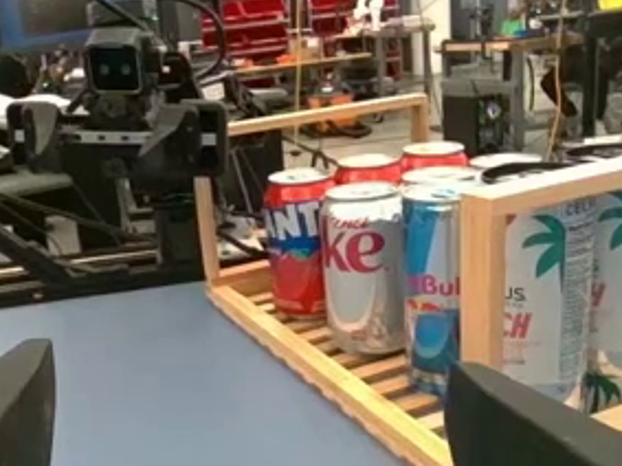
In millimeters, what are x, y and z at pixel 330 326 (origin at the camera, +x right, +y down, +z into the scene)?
(14, 73, 565)

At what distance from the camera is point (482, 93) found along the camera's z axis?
528.8 centimetres

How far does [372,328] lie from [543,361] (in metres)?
0.163

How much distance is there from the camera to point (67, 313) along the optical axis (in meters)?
0.685

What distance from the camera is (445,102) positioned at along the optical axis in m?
5.517

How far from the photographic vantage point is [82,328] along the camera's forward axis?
643mm

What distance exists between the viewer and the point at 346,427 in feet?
1.500

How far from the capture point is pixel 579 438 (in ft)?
0.298

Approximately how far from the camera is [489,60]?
17.800 feet

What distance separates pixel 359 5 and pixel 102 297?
15.766 ft

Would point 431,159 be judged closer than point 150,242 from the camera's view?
Yes

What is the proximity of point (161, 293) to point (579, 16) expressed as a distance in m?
4.766

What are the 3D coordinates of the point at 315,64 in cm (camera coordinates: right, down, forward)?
(1.1, -117.9, 519.4)

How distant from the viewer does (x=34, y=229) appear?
1.047m

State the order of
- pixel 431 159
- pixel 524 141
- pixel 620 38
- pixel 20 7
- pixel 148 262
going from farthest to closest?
pixel 524 141
pixel 620 38
pixel 20 7
pixel 148 262
pixel 431 159

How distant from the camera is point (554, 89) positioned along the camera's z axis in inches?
203.05

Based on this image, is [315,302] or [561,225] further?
[315,302]

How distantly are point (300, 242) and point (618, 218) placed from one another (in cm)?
27.2

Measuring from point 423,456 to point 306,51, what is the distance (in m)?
4.944

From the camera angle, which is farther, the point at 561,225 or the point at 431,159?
the point at 431,159

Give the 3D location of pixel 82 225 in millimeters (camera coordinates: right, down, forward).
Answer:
(-340, -12, 1035)

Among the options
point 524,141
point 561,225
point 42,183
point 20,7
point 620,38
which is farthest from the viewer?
point 524,141

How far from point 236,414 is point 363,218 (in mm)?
161
